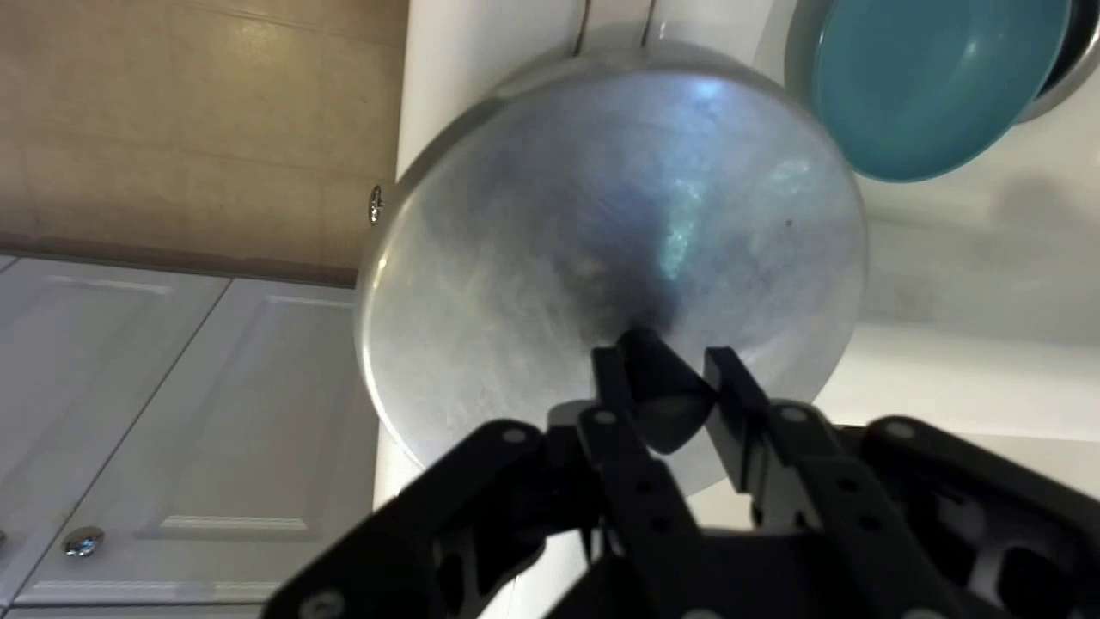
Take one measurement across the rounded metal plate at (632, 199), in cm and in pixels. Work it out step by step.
Physical size ≈ 13.2 cm
Edges: (359, 285), (860, 200)
Apparent size = √((860 − 359)² + (285 − 200)²) = 508 px
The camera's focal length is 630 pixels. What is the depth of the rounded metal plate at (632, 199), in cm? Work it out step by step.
Depth = focal length × physical size ÷ apparent size = 630 × 13.2 ÷ 508 = 16.4 cm
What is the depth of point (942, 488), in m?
0.110
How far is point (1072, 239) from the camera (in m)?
0.440
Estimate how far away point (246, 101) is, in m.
1.052
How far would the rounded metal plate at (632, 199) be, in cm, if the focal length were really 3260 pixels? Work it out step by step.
Depth = focal length × physical size ÷ apparent size = 3260 × 13.2 ÷ 508 = 84.7 cm
